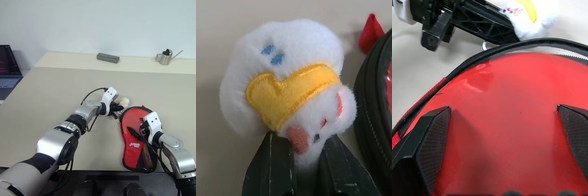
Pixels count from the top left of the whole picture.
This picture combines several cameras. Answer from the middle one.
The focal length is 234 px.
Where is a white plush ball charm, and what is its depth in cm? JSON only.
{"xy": [287, 87], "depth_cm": 7.6}
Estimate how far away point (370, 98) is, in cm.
11.5
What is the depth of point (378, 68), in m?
0.122
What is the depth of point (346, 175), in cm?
6.5
